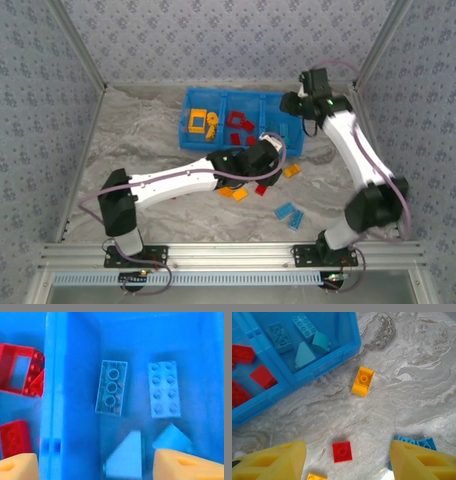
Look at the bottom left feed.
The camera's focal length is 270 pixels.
distance left right from fingers to the blue bin at (52, 369) (centimetres)? Answer in JSON. Positive means right.
=> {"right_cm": -4}
Say the depth of the blue bin at (52, 369). [centimetres] Answer in JSON.
=> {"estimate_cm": 25}
